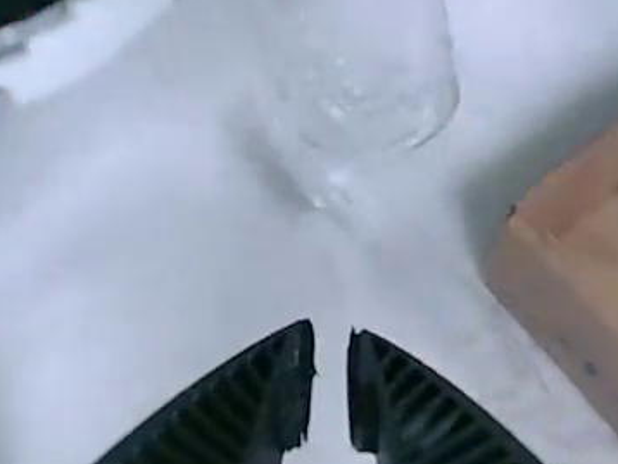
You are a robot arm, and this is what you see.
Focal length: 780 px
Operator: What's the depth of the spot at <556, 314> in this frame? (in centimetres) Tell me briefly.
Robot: The camera is separated from the spot at <556, 314> by 23.1cm.
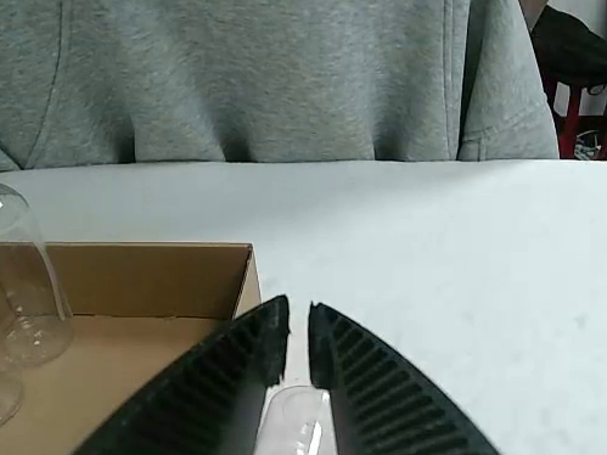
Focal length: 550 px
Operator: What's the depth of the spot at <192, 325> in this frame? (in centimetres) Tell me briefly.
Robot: The camera is separated from the spot at <192, 325> by 32.2cm.
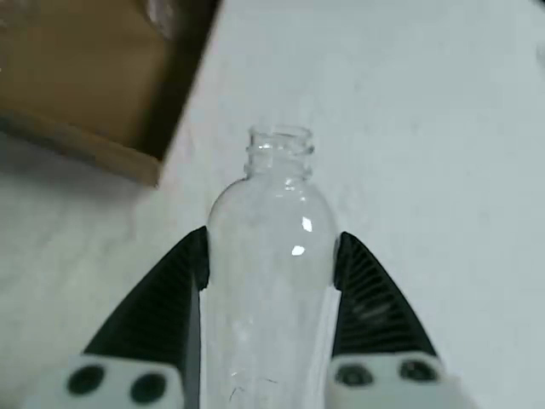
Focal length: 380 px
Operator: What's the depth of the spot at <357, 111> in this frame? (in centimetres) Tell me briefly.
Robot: The camera is separated from the spot at <357, 111> by 32.8cm.
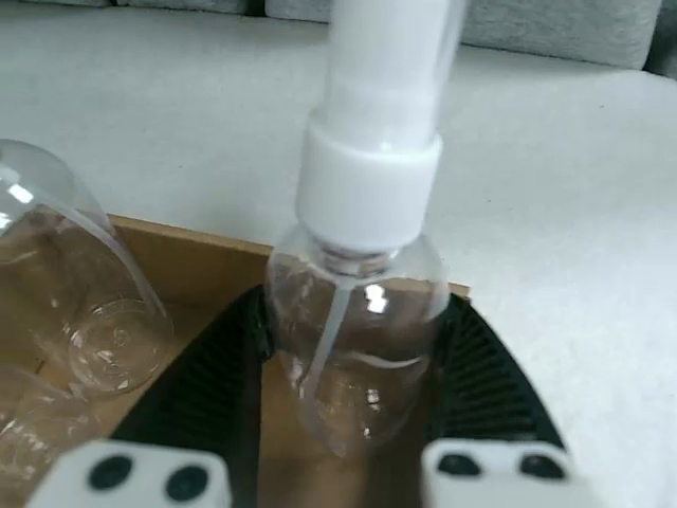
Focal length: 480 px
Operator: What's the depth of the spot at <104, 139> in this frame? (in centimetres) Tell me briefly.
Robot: The camera is separated from the spot at <104, 139> by 26.5cm.
